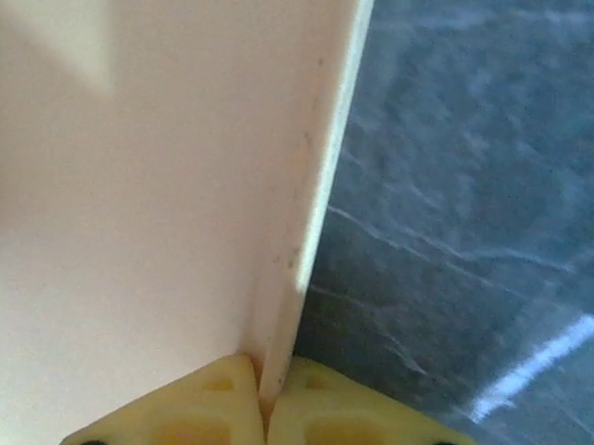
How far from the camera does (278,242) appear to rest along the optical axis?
3.05 inches

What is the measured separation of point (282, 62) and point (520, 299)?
4.4 centimetres

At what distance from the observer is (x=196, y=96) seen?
7.1cm

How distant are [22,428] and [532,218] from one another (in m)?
0.14

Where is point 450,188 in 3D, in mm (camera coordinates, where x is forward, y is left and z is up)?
(67, -19, 4)

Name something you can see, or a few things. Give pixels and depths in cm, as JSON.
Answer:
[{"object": "tray", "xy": [170, 137], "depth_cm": 7.6}]

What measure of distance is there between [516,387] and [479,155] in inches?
1.45

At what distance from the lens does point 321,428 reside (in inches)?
2.83

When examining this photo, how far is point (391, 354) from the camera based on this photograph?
8.5cm

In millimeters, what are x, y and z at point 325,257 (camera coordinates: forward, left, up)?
(80, -4, -5)

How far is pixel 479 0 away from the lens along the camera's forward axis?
5.6cm

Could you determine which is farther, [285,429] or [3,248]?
[3,248]

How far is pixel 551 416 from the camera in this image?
80 mm

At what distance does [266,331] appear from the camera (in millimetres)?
86

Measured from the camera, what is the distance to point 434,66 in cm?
6.1

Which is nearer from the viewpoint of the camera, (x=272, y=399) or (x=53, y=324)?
(x=272, y=399)

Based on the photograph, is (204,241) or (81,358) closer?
(204,241)

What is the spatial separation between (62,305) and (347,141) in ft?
0.23
